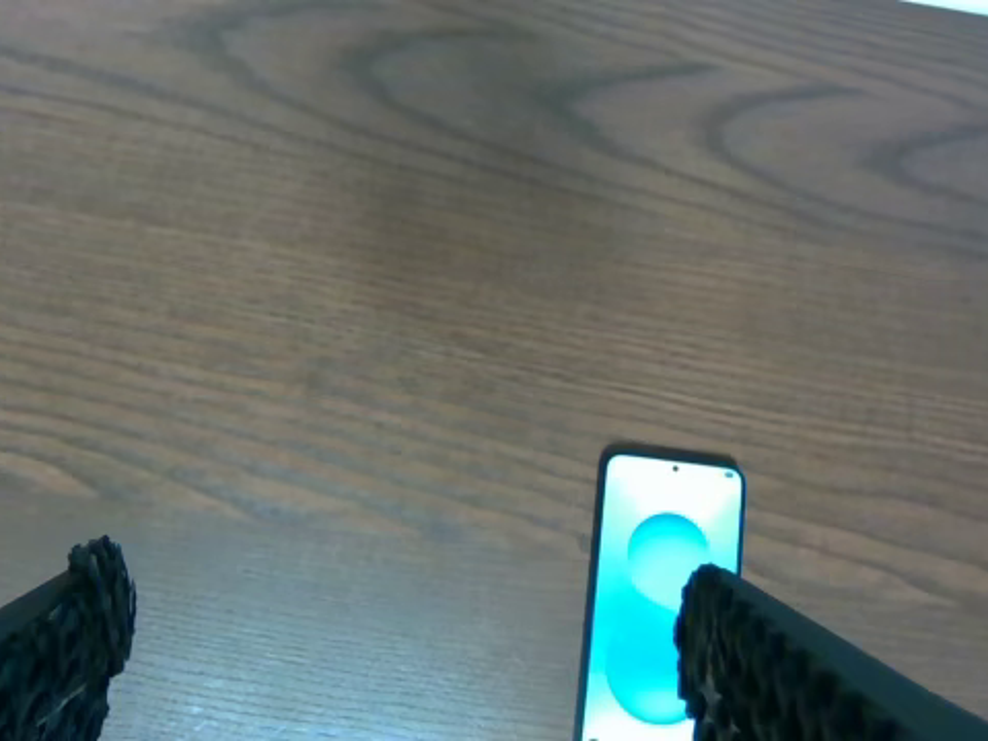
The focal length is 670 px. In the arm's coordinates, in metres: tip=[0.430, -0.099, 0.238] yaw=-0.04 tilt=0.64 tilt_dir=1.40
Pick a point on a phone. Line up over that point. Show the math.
Phone: at (659, 597)
Spot straight below the gripper: (355, 521)
Error right in the image ≈ 0.154 m
Error up in the image ≈ -0.037 m
Image right, in the arm's axes = (cos(yaw), sin(yaw)) = (cos(-0.04), sin(-0.04)) = (0.999, -0.040)
Image up, in the arm's axes = (-sin(yaw), cos(yaw)) = (0.040, 0.999)
Move = error right × image right + error up × image up = 0.154 × (0.999, -0.040) + (-0.037) × (0.040, 0.999) = (0.152, -0.043) m
New position = tip + move = (0.430, -0.099) + (0.152, -0.043) = (0.582, -0.142) m
Distance to move = √(0.152² + (-0.043)²) = 0.158 m
Lined up to begin with (within 0.02 m)? 0.158 ≥ 0.02, so no
